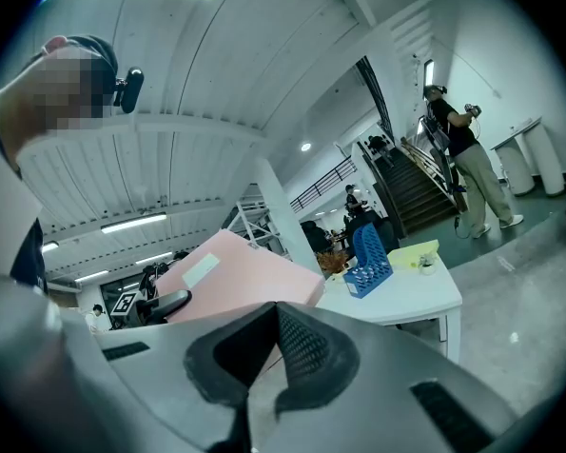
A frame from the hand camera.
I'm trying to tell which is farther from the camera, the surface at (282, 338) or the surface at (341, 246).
the surface at (341, 246)

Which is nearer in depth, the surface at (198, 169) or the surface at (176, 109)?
the surface at (176, 109)

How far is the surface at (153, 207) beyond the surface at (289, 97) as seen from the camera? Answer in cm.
~67 cm

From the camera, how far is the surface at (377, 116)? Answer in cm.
~443 cm

